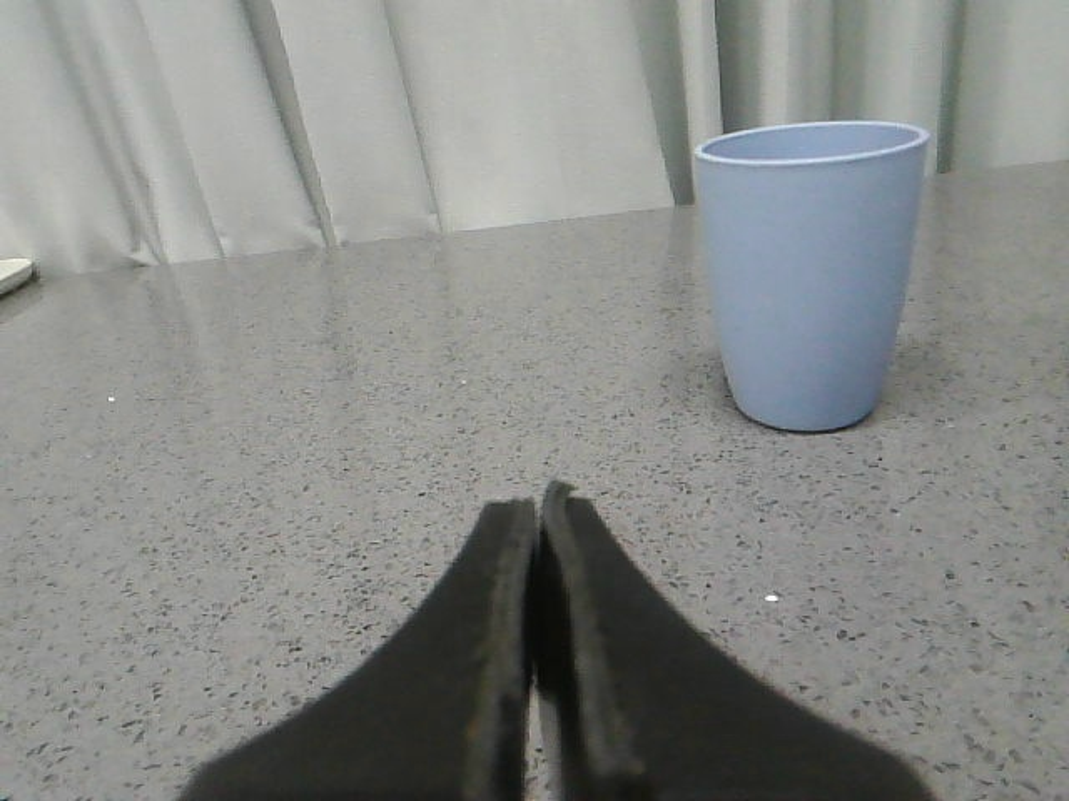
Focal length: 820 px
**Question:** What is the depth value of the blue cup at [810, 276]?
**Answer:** 27.5 centimetres

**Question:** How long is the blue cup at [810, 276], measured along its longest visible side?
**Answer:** 12.1 centimetres

